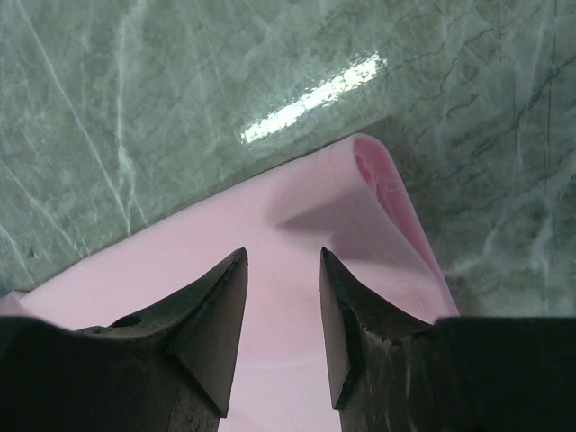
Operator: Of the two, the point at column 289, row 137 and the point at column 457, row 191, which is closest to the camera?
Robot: The point at column 457, row 191
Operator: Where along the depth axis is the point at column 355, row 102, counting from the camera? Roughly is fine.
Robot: 132 mm
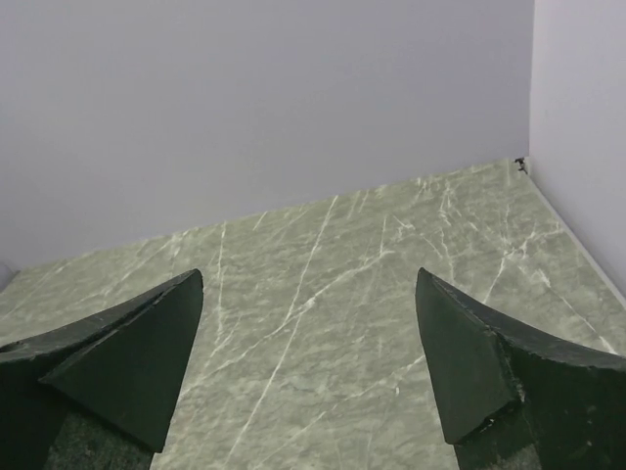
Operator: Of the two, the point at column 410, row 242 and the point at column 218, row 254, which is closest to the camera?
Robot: The point at column 410, row 242
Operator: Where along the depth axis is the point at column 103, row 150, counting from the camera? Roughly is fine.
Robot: 726 mm
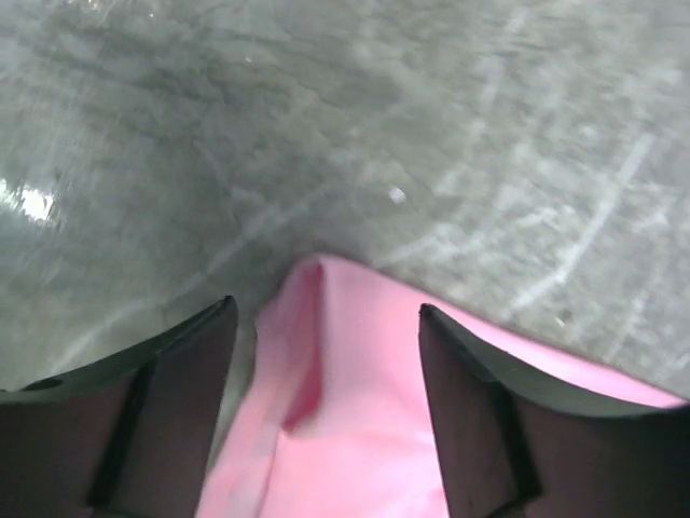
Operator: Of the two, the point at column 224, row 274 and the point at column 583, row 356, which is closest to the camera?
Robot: The point at column 224, row 274
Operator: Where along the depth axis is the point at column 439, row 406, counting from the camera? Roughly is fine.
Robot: 120 mm
